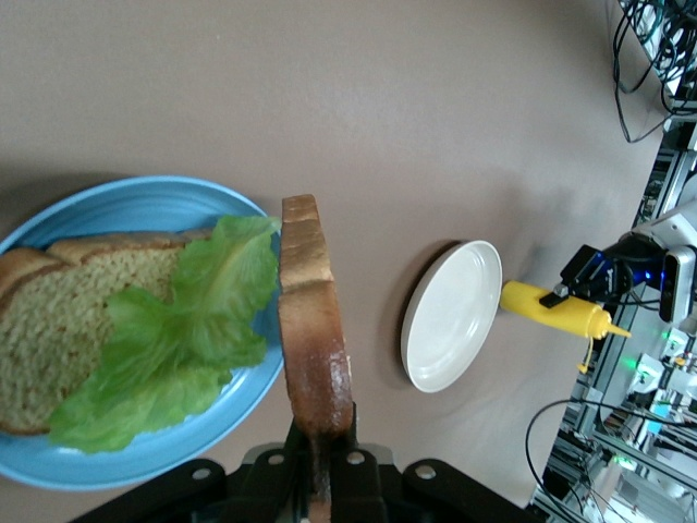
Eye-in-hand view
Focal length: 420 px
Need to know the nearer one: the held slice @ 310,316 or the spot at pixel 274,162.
The held slice @ 310,316

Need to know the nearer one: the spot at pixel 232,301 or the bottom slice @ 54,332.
The bottom slice @ 54,332

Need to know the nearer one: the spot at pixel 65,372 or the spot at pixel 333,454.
The spot at pixel 333,454

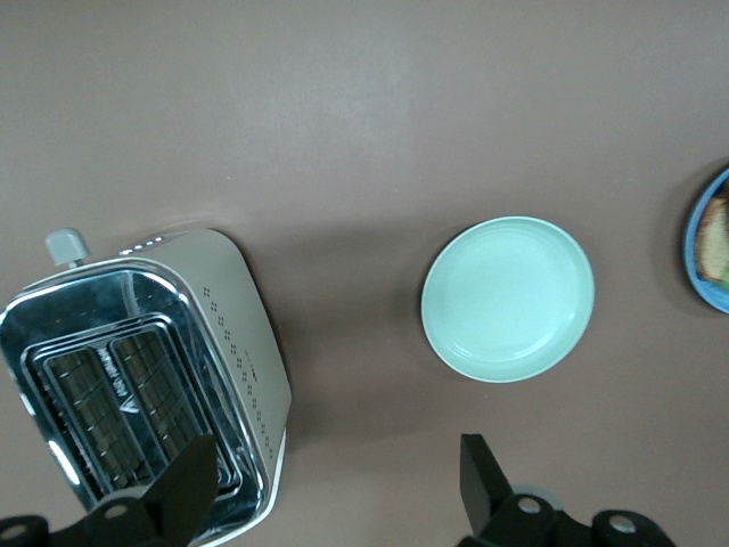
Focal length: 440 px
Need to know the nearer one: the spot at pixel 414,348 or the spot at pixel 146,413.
The spot at pixel 146,413

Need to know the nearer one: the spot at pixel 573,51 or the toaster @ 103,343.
The toaster @ 103,343

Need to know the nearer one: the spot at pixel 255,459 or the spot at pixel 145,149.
The spot at pixel 255,459

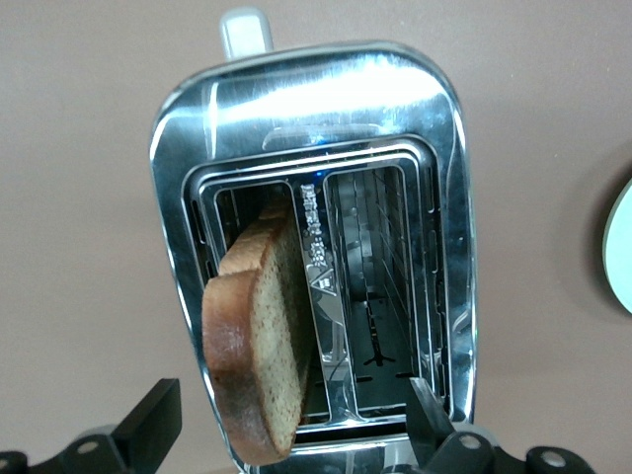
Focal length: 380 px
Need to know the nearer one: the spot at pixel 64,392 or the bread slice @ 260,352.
The bread slice @ 260,352

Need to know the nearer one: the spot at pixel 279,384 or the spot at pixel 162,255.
The spot at pixel 279,384

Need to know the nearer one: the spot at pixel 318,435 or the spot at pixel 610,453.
The spot at pixel 318,435

